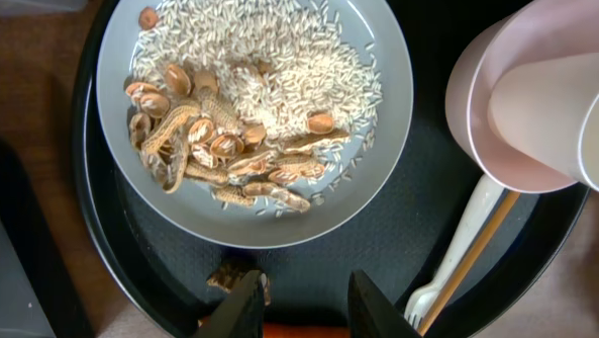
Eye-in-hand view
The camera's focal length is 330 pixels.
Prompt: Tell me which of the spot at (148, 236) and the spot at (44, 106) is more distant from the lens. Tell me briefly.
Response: Looks like the spot at (148, 236).

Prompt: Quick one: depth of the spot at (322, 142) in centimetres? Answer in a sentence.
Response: I'd estimate 21.5 cm.

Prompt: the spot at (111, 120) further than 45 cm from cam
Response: no

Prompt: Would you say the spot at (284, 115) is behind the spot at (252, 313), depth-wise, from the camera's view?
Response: yes

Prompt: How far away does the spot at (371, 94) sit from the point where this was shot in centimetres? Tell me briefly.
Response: Approximately 21.9 cm.

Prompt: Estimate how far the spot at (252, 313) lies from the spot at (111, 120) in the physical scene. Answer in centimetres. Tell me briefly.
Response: Close to 16.3 cm.

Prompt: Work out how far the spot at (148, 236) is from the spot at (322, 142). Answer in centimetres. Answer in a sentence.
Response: That's roughly 13.9 cm.

